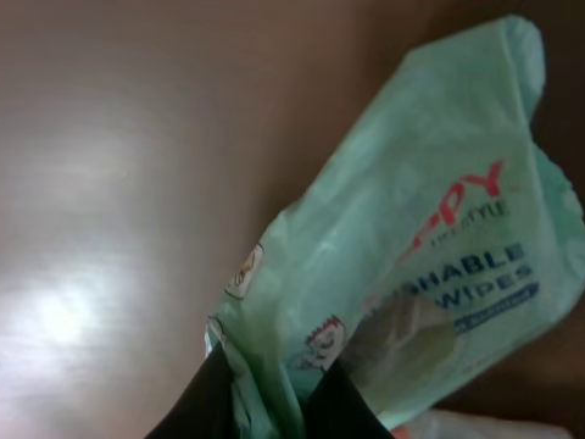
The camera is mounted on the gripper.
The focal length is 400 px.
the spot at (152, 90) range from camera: 9.3cm.
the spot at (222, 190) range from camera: 10.0cm.
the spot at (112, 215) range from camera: 10.0cm.
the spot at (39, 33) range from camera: 8.8cm.
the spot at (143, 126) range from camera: 9.5cm.
